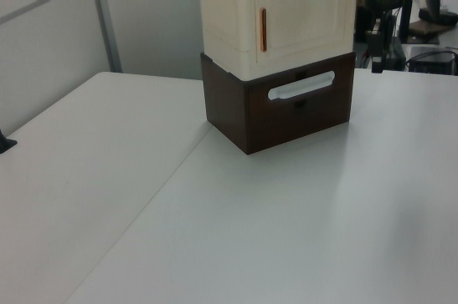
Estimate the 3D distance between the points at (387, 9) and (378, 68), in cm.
11.9
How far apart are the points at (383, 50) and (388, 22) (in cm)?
5.3
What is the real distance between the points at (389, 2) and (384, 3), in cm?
0.9
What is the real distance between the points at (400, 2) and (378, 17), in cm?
4.6
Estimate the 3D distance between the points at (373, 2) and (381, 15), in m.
0.03
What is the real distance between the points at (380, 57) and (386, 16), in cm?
8.4
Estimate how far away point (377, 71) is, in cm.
103.9
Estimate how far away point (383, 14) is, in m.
0.95
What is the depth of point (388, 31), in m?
0.98
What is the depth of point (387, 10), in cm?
95.8
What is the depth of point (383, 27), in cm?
97.0
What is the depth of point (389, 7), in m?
0.95
